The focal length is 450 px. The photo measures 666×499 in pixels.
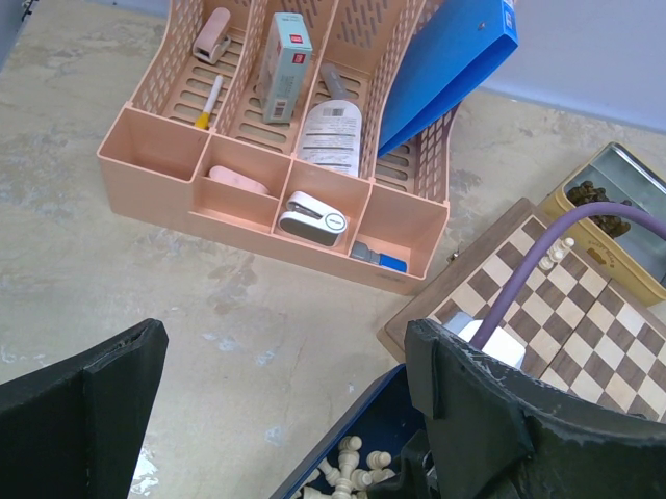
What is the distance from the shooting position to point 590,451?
56 millimetres

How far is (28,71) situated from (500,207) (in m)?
0.60

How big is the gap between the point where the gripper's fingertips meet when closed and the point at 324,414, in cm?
28.8

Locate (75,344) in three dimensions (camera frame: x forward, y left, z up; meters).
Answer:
(0.374, 0.223, -0.082)

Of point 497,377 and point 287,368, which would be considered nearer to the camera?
point 497,377

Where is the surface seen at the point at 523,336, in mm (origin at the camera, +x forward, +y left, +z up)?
(479, -202, -92)

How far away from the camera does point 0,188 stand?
420mm

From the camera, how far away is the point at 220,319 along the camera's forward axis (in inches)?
16.58

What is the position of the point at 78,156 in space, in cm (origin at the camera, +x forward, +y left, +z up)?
(46.0, 26.9, 9.8)

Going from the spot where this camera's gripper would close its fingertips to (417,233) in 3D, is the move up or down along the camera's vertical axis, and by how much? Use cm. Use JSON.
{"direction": "up", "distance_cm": 4.4}

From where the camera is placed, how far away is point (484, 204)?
0.59 m

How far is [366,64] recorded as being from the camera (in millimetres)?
620

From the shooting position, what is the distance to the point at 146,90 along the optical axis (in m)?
0.44

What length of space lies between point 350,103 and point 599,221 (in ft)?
1.16

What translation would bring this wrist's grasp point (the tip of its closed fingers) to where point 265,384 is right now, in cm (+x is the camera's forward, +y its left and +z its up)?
(25.7, 4.8, -9.7)

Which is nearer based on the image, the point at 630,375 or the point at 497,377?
the point at 497,377

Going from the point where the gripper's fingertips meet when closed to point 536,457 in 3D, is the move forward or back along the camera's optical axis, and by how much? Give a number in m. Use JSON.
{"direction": "back", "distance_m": 0.078}

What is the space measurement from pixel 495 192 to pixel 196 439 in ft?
1.56

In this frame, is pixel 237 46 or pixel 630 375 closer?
pixel 630 375

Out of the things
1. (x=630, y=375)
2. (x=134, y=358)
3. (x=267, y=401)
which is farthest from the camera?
(x=630, y=375)

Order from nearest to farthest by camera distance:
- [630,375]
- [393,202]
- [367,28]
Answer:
[393,202], [630,375], [367,28]

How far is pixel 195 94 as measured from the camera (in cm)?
54.2

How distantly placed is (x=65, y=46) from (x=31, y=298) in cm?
33.0

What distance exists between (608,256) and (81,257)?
1.939 ft

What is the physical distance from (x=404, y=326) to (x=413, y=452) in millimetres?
189

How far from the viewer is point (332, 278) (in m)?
0.48

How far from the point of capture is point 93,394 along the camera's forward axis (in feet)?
0.31
